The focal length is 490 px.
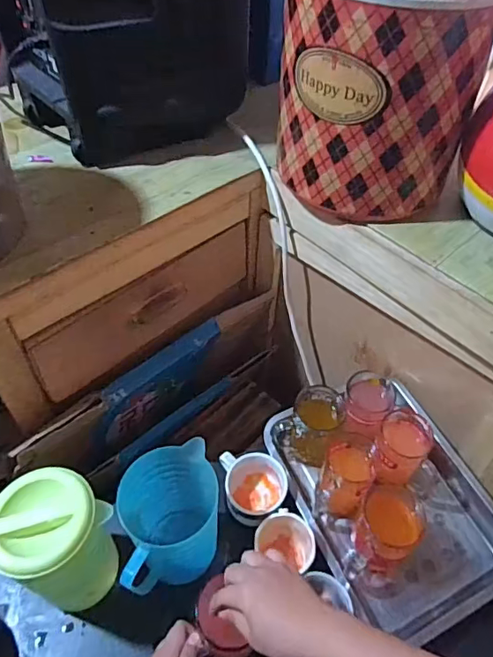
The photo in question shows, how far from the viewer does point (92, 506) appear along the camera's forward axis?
555 mm

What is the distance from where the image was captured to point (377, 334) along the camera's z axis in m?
0.826

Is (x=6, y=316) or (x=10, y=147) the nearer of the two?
(x=6, y=316)

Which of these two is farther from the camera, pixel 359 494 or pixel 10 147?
pixel 10 147

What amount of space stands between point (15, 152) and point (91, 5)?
0.974 feet

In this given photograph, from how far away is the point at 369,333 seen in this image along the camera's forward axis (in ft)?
2.760

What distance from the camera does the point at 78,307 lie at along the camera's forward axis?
698 mm

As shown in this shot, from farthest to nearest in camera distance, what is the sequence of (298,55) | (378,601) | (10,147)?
(10,147), (378,601), (298,55)

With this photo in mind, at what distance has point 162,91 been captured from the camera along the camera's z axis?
2.331ft

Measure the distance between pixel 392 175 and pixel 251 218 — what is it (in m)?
0.286

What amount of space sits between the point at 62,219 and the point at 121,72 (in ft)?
0.729

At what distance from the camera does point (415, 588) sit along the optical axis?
673 mm

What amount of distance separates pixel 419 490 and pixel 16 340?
599 millimetres

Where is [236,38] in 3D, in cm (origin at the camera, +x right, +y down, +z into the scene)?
(-1.4, -44.4, 72.4)

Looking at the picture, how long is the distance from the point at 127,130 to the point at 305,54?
0.965ft

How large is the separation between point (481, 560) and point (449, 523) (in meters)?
0.060

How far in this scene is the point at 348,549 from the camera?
2.313 ft

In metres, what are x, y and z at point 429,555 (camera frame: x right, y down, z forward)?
(0.261, 0.318, 0.712)

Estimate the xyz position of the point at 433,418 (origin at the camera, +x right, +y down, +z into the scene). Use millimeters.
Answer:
(314, 147, 826)

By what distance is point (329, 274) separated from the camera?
82.0cm

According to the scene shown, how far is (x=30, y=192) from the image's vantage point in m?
0.722

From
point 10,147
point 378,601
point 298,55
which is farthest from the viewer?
point 10,147

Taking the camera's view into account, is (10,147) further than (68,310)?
Yes
